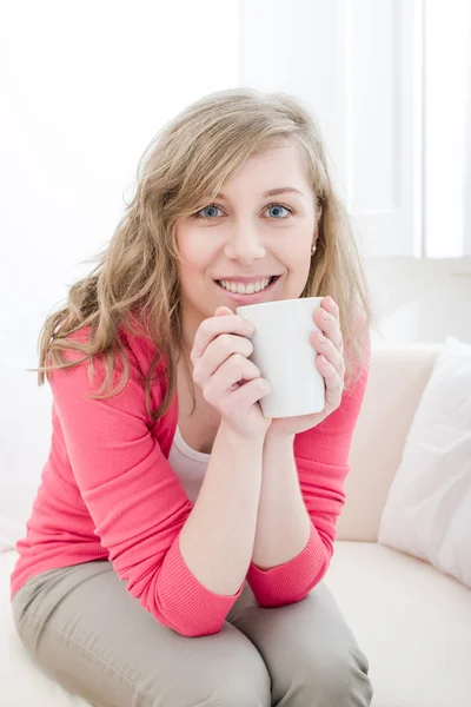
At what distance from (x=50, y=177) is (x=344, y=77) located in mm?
819

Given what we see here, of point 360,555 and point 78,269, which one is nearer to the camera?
point 360,555

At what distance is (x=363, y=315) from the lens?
4.19 feet

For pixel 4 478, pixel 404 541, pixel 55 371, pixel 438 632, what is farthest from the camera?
pixel 4 478

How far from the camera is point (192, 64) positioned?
2.23m

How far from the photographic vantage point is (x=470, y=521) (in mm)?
1362

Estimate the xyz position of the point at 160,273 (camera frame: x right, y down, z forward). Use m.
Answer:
(-0.10, -0.10, 1.08)

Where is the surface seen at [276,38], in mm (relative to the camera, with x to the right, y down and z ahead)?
(116, -897, 2393)

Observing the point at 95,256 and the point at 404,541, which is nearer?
the point at 95,256

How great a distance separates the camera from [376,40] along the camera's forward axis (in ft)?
6.91

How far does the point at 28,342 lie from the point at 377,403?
794 millimetres

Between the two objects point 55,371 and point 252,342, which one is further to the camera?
point 55,371

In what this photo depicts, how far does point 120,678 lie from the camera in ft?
3.15

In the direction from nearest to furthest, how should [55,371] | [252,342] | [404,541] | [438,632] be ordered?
[252,342], [55,371], [438,632], [404,541]

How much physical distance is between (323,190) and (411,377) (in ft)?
1.94

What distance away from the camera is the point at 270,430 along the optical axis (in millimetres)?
1064

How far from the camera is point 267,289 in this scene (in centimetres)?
104

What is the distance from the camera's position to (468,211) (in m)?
2.01

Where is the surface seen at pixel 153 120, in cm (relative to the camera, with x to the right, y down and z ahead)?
(-21, -58, 211)

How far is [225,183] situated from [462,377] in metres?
0.69

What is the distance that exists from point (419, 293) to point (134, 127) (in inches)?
34.3

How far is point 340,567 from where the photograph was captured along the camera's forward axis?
4.83 ft

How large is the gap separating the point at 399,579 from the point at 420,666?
265 millimetres
